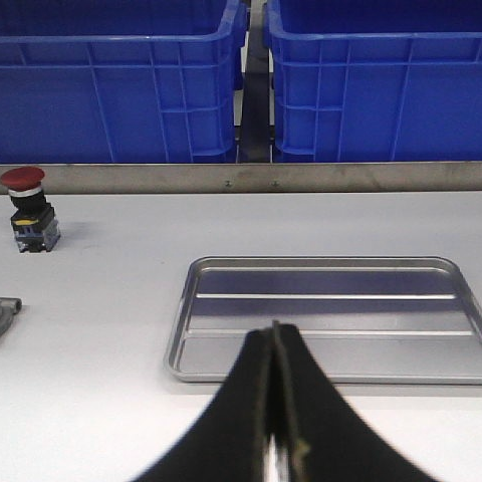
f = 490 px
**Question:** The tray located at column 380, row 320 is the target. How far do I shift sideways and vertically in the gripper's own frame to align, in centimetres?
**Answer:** 9 cm to the right; 13 cm down

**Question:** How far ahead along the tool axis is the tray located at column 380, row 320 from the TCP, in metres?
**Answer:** Approximately 0.24 m

